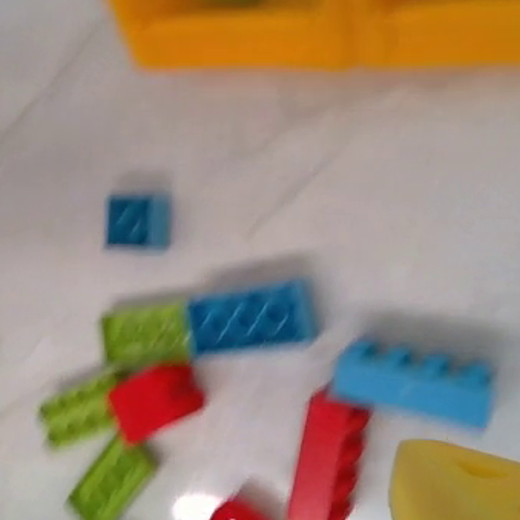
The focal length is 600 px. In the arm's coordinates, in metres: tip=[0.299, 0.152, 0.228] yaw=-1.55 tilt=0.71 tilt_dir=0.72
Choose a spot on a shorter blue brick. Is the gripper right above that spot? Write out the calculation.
Shorter blue brick: at (138, 220)
Where the gripper would land: (396, 350)
Gap right in the picture: about -0.136 m
Gap up in the picture: about 0.066 m
Picture right, in the arm's axes = (cos(yaw), sin(yaw)) = (cos(-1.55), sin(-1.55)) = (0.021, -1.000)
Picture up, in the arm's axes = (-sin(yaw), cos(yaw)) = (1.000, 0.021)
Move = gap right * picture right + gap up * picture up = -0.136 * (0.021, -1.000) + 0.066 * (1.000, 0.021) = (0.063, 0.137) m
Target = tip + move = (0.299, 0.152) + (0.063, 0.137) = (0.362, 0.289) m
Distance to move = sqrt(0.063^2 + 0.137^2) = 0.151 m
Lined up (within 0.02 m)? 0.151 >= 0.02, so no
